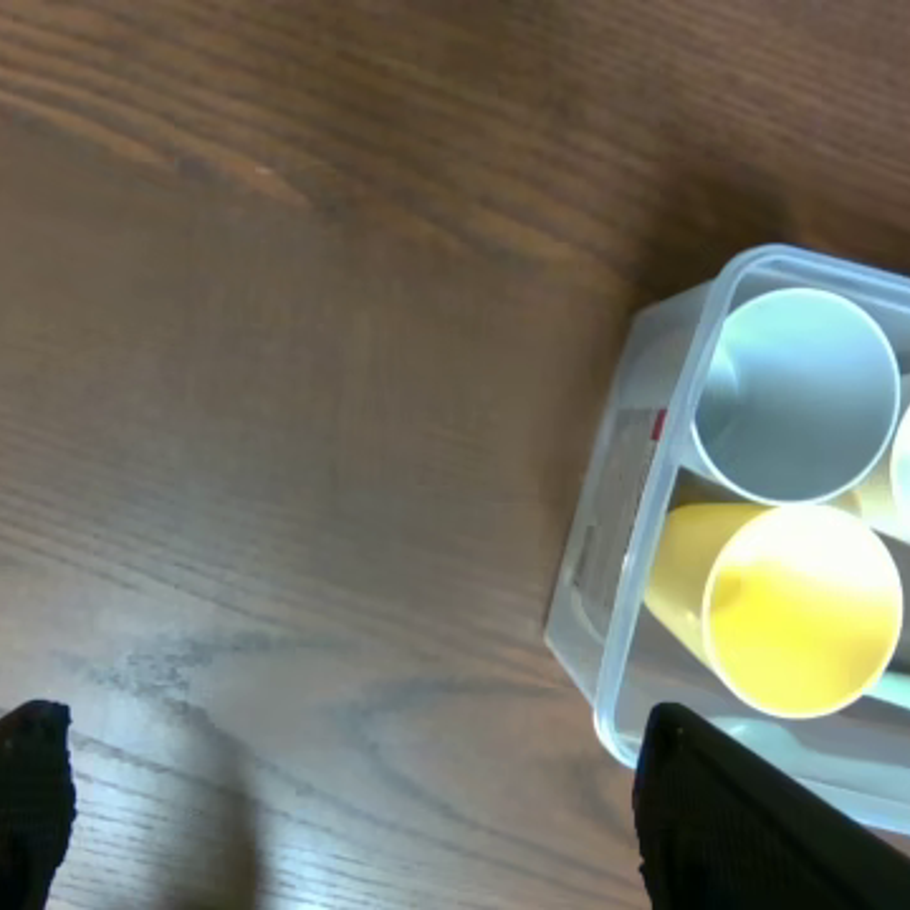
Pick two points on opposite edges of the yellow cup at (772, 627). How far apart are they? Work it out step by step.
True span: about 7.4 cm
Edge pixels: (770, 713), (776, 509)
Span in the image = sqrt((776 - 770)^2 + (713 - 509)^2) = 204 px
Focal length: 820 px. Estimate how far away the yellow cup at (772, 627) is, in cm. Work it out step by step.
Depth = focal length * true span / span in the image = 820 * 7.4 / 204 = 29.7 cm
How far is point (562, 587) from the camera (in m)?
0.37
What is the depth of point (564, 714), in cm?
38.0
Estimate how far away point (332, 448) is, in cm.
36.3
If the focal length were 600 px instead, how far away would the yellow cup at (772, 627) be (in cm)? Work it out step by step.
Depth = focal length * true span / span in the image = 600 * 7.4 / 204 = 21.8 cm
